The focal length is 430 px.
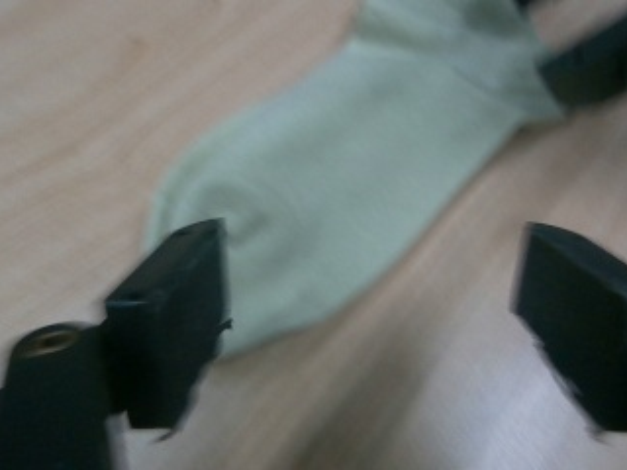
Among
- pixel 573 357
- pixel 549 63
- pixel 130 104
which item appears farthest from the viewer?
pixel 130 104

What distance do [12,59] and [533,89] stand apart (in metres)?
0.22

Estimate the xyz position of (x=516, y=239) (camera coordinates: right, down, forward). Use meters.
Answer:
(0.072, 0.002, 0.148)

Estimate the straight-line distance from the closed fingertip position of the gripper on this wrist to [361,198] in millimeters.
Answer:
46

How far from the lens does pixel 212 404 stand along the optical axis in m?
0.12

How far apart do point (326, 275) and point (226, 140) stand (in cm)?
6.7

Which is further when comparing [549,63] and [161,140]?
[161,140]

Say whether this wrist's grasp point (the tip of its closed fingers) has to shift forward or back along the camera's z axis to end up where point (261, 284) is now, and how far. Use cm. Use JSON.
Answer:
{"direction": "forward", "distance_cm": 2.5}

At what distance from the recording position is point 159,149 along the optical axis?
0.16 metres

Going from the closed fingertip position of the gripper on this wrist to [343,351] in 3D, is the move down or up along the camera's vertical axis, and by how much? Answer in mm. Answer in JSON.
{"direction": "down", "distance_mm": 28}

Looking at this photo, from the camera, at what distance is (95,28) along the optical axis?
0.19 m

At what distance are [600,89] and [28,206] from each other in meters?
0.19

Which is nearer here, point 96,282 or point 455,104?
point 96,282

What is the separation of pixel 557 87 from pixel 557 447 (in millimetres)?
106

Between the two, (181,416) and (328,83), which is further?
(328,83)

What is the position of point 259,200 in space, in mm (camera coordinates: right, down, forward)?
(-19, -12, 152)

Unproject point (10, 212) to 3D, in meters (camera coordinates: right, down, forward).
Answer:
(-0.102, -0.008, 0.147)

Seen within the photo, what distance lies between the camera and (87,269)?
5.45 inches

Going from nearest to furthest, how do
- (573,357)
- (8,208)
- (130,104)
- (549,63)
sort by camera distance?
(573,357)
(549,63)
(8,208)
(130,104)

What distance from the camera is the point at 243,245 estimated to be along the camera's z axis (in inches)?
5.67

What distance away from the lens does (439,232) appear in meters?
0.15

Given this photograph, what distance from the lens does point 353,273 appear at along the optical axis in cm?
14.1

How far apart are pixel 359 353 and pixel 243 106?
4.19 inches

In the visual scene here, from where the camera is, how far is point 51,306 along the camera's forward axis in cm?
13.2

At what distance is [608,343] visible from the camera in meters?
0.07

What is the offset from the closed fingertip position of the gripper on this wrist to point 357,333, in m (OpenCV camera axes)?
(-0.001, 0.023, 0.019)

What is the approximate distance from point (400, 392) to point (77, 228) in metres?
0.12
